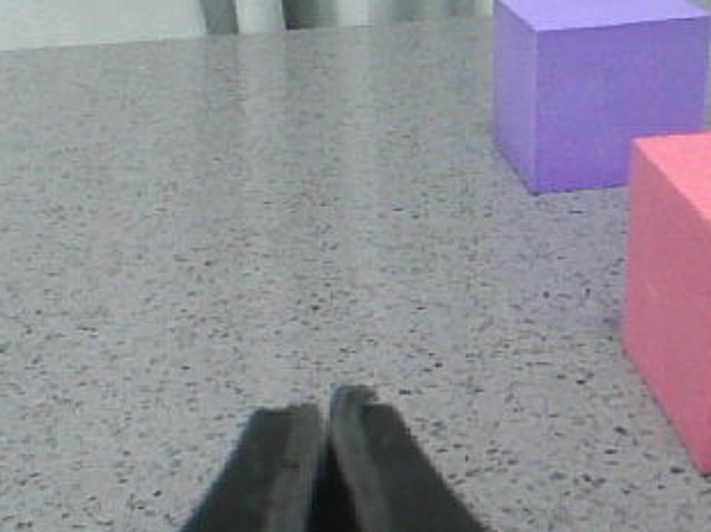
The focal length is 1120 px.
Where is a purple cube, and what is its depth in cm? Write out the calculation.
Location: (597, 65)
Edge pixels: (494, 87), (705, 87)
Span in pixels = 705 − 494 = 211 px
Real span ≈ 7.8 cm
Depth = focal length × real span ÷ span in pixels = 1120 × 7.8 ÷ 211 = 41.4 cm
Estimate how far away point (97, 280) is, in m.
0.36
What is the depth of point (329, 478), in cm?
11.0
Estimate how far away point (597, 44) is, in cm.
38.1
